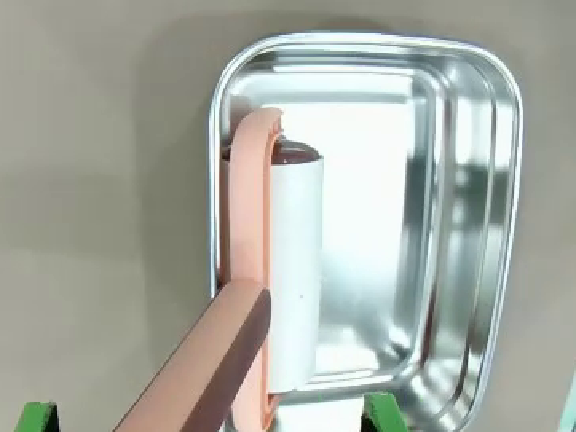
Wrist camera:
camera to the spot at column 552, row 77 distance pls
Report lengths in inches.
11.2 in
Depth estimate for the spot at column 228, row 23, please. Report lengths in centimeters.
24.1 cm
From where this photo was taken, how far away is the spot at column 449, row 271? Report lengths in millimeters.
280 mm
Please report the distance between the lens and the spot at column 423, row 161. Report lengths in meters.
0.277 m
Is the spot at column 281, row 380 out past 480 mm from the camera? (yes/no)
no
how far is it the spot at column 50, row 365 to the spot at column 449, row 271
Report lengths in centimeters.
20.2 cm
